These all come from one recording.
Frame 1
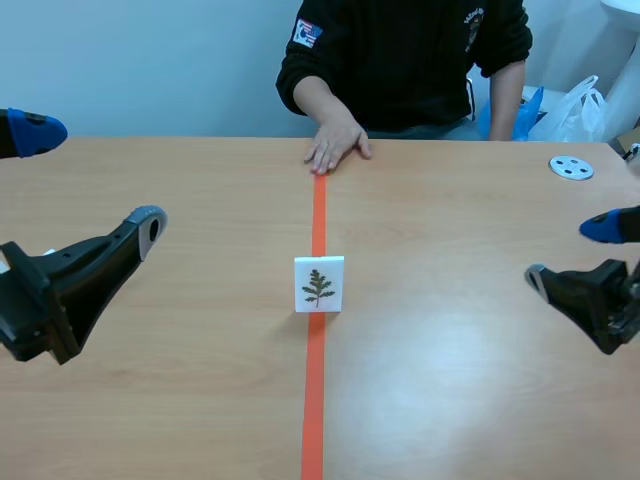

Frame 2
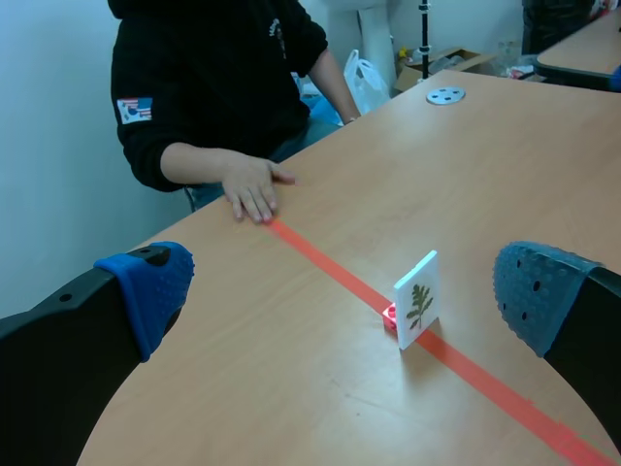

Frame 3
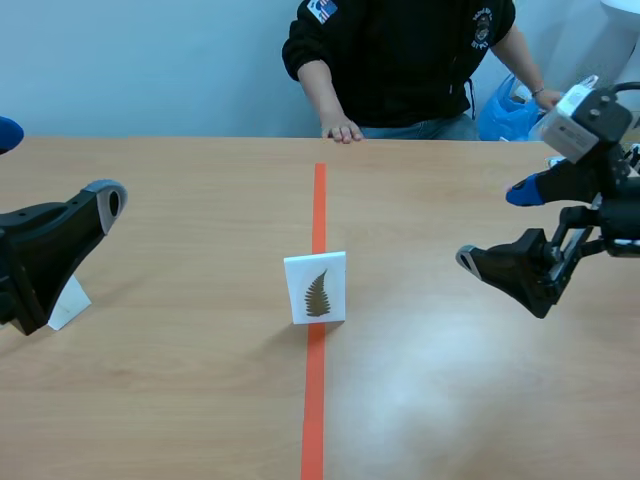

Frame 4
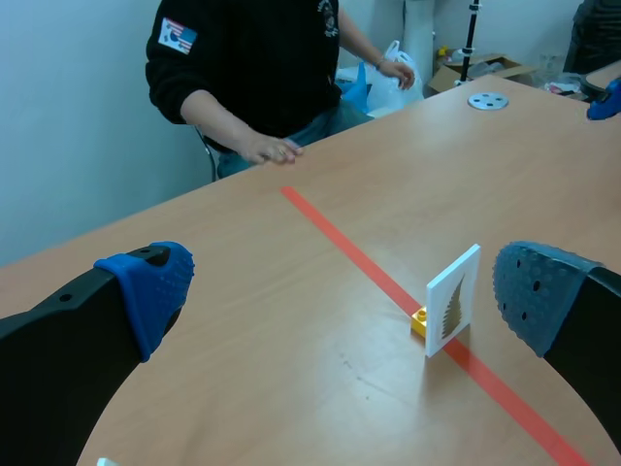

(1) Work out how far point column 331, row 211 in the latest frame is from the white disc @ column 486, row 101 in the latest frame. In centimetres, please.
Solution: Approximately 45.3 centimetres
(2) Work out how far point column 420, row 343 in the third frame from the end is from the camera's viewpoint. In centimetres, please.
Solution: Approximately 37.6 centimetres
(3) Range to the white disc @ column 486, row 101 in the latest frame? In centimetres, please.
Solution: Approximately 76.5 centimetres
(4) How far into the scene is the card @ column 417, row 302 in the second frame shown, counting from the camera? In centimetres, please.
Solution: Approximately 35.6 centimetres
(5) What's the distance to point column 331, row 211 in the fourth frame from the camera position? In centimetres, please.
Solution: Approximately 55.6 centimetres
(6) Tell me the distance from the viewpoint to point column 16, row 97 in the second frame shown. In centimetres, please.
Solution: Approximately 76.4 centimetres
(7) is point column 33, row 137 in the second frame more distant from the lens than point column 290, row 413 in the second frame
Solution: Yes
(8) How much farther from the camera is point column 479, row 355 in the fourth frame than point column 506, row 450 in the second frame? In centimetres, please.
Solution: 7.4 centimetres
